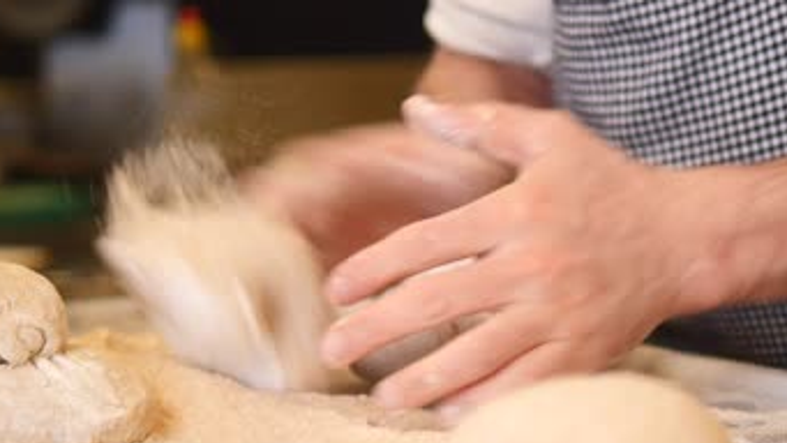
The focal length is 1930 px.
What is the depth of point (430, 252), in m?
1.126
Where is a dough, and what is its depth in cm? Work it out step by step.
Location: (591, 437)
Endpoints: (451, 441), (725, 432)
Apparent size = sqrt((725 - 451)^2 + (441 - 432)^2) = 274 px
True size ≈ 11.0 cm
Depth = focal length * true size / apparent size = 1930 * 11.0 / 274 = 77.5 cm
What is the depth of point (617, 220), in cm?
113.9
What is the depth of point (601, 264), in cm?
113.5
